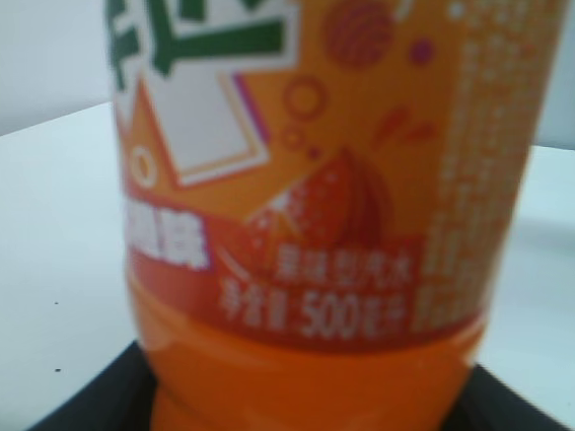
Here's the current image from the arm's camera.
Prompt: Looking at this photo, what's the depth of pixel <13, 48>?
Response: 56.3 cm

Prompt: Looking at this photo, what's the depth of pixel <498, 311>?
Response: 29.4 cm

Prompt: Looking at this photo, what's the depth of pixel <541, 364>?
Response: 25.8 cm

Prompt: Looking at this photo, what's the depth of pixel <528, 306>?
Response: 30.1 cm

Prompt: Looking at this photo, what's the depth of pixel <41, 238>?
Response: 34.2 cm

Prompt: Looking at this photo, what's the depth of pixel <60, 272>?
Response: 31.1 cm

